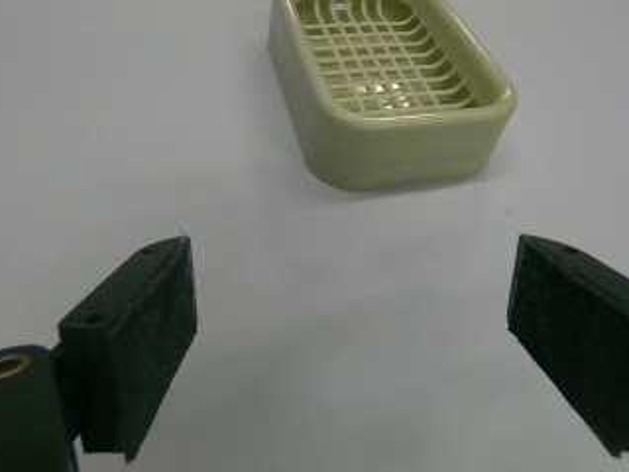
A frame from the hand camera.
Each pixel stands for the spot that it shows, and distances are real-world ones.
distance between pixel (221, 199) and pixel (527, 52):
208 mm
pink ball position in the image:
not found
the dish near (388, 89) depth:
191 mm
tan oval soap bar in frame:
no
